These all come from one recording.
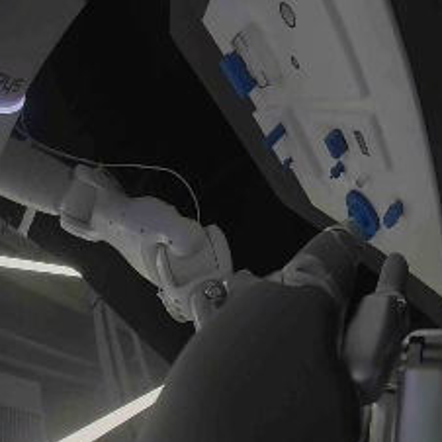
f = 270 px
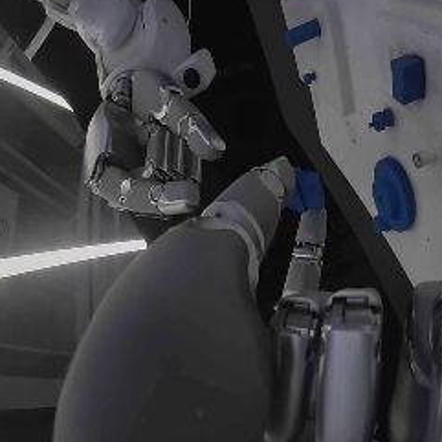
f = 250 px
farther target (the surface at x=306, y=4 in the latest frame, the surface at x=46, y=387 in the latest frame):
The surface at x=46, y=387 in the latest frame
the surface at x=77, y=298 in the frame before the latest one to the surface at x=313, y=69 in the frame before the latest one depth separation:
278.2 cm
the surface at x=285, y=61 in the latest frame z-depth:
47.8 cm
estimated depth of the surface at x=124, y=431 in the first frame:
249.2 cm
